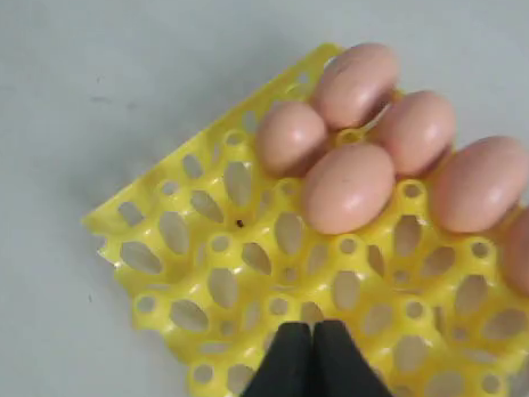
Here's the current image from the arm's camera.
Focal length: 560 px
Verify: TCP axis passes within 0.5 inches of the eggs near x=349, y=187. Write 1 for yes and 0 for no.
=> 0
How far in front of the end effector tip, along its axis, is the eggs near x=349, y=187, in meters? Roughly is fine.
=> 0.16 meters or so.
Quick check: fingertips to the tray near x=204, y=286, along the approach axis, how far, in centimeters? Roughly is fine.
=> 16 centimeters ahead.
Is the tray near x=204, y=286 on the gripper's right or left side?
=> Left.
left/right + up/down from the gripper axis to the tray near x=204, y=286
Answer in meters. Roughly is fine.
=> You'd move 0.05 meters left and 0.07 meters down.
